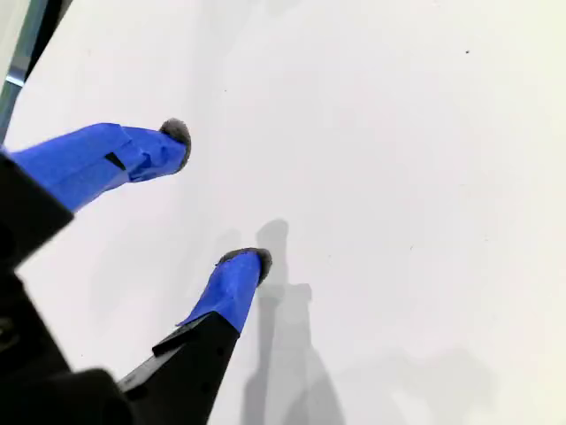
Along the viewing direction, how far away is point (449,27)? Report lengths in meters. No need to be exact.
Around 0.14 m

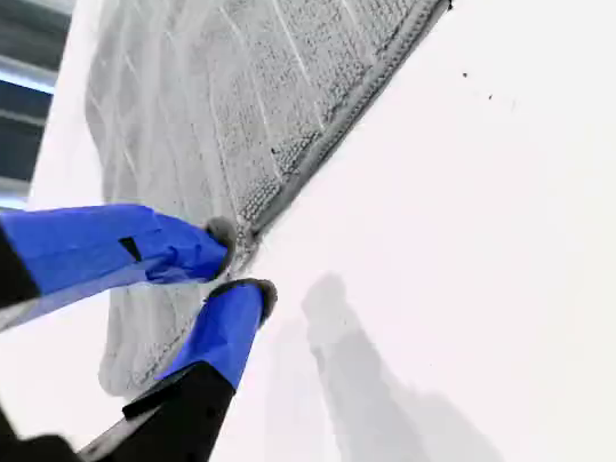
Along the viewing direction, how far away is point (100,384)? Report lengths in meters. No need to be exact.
Around 0.31 m

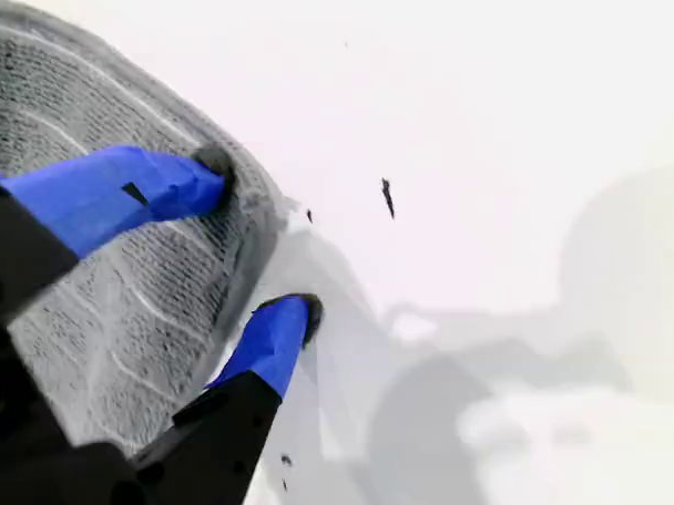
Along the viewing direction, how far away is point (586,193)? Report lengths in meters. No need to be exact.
Around 0.11 m

